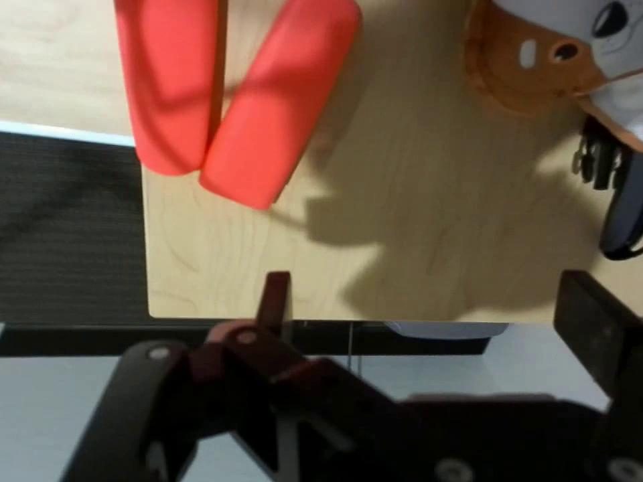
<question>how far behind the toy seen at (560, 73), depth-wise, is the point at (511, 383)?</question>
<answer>Around 109.4 cm.</answer>
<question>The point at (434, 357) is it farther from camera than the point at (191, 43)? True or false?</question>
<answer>True.</answer>
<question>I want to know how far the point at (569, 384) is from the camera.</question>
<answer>Around 107.5 cm.</answer>
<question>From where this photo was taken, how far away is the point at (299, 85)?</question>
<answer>Around 23.1 cm.</answer>
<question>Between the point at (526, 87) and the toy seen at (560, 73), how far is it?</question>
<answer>Around 1.5 cm.</answer>
